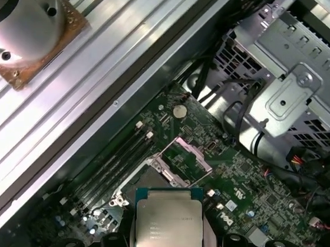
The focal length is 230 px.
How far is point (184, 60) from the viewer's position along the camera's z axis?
0.306m

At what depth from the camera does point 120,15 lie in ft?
1.227

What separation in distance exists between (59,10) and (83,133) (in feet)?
0.831

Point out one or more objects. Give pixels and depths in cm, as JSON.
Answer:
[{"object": "cpu cover", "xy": [187, 157], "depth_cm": 33.6}]

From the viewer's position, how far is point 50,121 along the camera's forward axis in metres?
0.356

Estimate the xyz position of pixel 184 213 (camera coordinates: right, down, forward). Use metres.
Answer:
(0.012, 0.056, 0.145)

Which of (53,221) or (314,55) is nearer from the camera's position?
(314,55)

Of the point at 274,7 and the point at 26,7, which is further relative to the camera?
the point at 26,7

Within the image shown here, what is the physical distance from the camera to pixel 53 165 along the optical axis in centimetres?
18.3

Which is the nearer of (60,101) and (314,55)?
(314,55)

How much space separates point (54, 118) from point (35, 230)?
0.164 meters

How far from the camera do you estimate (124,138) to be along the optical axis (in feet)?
1.091

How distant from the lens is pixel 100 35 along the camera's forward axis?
370mm

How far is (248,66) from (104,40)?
0.730 ft

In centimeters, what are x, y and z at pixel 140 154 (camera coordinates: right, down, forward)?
(-3.5, 4.3, 33.2)

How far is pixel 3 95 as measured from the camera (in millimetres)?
353

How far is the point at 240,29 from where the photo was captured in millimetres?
271

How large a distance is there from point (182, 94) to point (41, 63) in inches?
8.74
